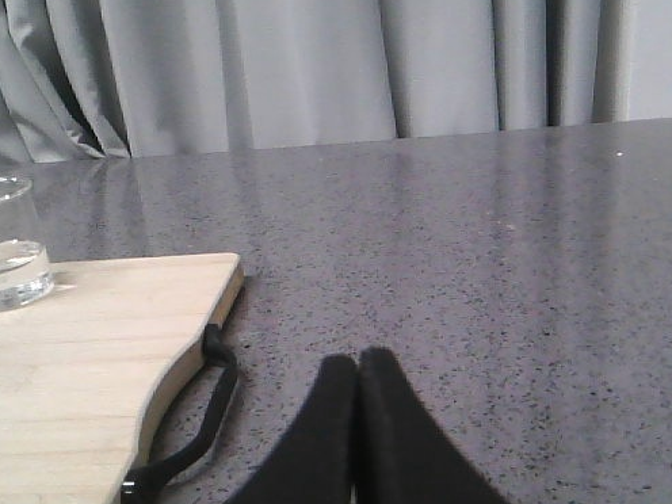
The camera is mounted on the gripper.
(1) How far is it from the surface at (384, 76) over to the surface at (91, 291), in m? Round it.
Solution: 0.42
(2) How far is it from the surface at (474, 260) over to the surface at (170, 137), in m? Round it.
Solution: 0.45
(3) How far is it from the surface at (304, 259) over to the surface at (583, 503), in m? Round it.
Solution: 0.25
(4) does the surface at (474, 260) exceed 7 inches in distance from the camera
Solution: yes
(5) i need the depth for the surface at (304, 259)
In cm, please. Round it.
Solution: 43
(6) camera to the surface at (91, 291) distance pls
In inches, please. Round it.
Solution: 15
